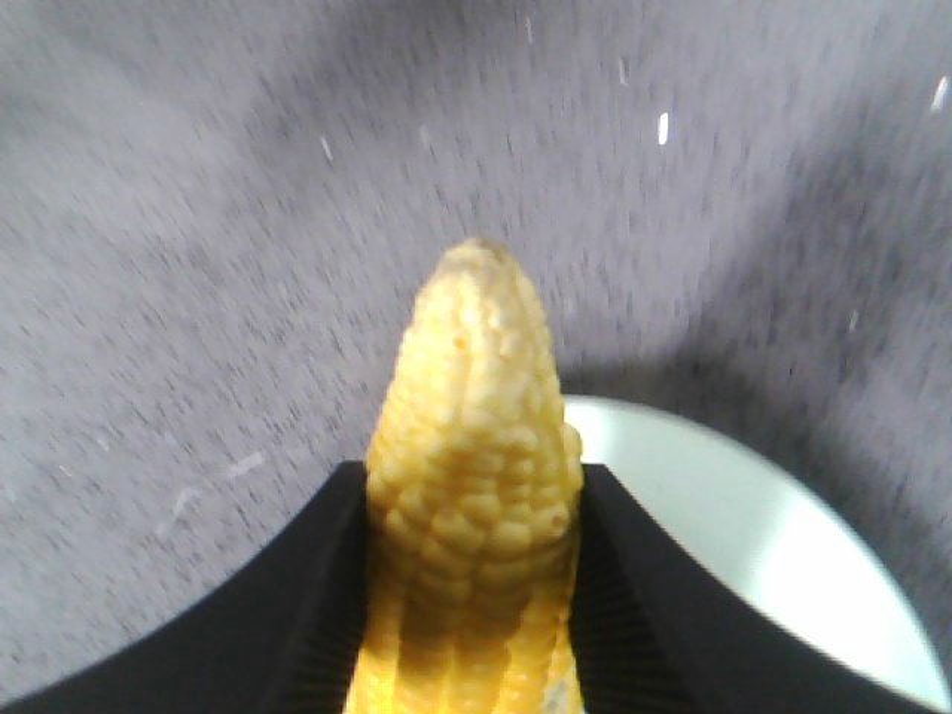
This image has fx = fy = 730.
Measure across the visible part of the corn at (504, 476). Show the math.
Actual span ≈ 3.0 cm
Edge pixels: (369, 476), (580, 476)
Span in pixels = 580 - 369 = 211 px
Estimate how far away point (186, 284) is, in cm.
28.6
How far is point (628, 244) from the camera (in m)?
0.240
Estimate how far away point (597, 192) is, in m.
0.245
